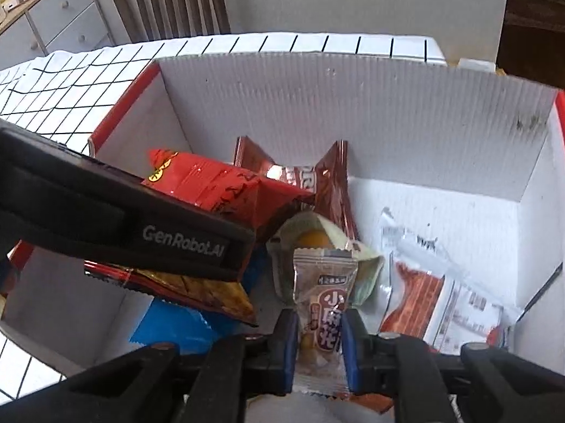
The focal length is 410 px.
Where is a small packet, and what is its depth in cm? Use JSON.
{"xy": [323, 271], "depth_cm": 14.9}
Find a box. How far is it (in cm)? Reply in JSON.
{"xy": [471, 156], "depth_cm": 26.3}
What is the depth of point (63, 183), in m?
0.072
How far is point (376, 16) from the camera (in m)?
1.071
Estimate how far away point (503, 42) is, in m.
1.760
